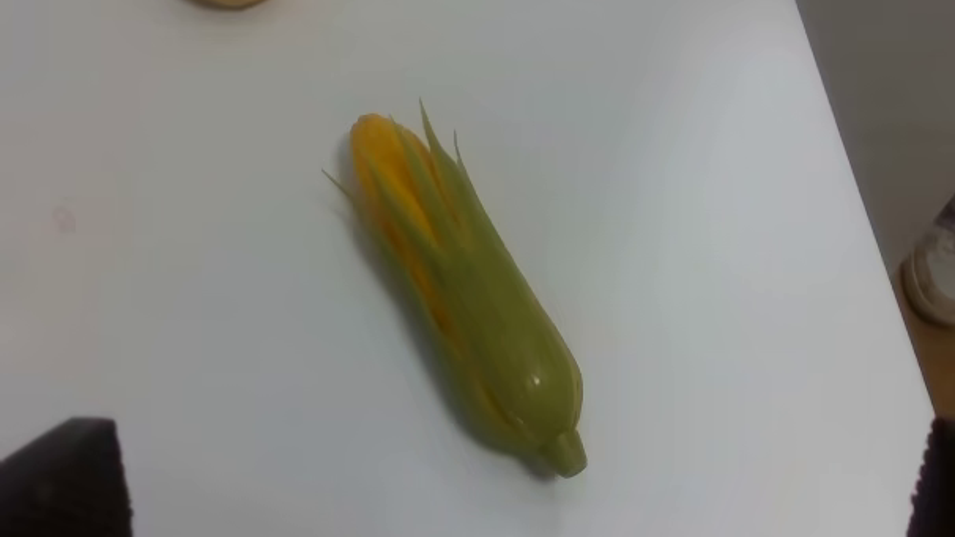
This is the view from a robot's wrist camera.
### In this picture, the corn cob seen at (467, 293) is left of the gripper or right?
Left.

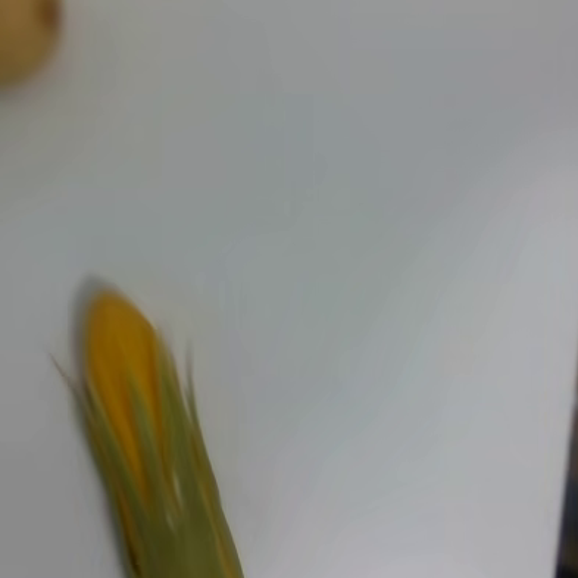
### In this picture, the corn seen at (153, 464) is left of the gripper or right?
Left.

